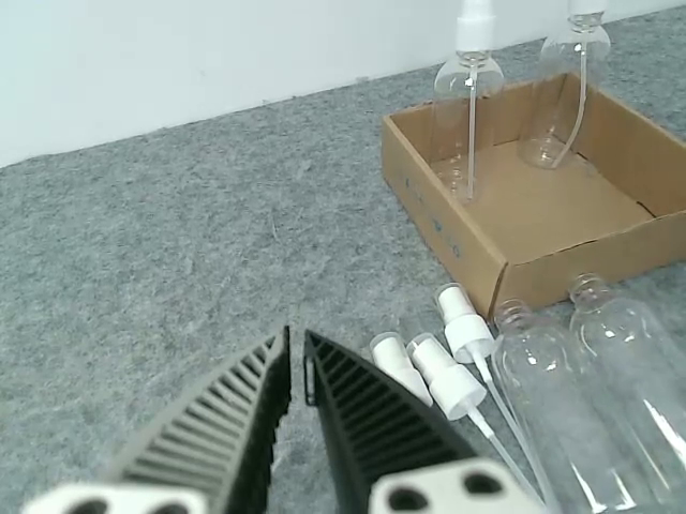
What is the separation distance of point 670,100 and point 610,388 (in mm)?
357

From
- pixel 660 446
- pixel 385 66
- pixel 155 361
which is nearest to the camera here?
pixel 660 446

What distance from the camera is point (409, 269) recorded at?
0.342 m

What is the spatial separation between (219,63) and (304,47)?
0.303ft

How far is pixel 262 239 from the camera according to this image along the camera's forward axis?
0.373 metres

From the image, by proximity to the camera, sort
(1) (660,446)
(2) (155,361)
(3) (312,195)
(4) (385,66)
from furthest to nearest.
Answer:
(4) (385,66)
(3) (312,195)
(2) (155,361)
(1) (660,446)

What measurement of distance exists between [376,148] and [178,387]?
0.895 ft

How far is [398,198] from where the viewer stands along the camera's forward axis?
39.6cm

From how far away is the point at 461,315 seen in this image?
28.7cm

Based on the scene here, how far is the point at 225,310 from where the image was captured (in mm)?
328

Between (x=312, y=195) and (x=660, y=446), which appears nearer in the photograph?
(x=660, y=446)

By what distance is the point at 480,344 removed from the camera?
274 mm

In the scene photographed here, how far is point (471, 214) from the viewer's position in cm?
38.0

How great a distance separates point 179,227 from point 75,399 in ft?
0.488

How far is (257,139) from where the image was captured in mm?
466

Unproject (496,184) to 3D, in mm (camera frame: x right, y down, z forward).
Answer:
(129, -63, 401)

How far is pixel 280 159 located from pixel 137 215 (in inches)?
5.19

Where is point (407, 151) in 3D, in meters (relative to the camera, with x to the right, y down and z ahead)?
(0.047, -0.078, 0.345)

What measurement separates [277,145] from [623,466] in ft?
1.194

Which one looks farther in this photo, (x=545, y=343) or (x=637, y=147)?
(x=637, y=147)

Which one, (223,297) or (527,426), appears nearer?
(527,426)

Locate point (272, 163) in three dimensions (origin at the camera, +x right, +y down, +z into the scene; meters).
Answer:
(-0.062, -0.088, 0.438)

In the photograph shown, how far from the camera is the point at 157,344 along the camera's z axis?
312 mm
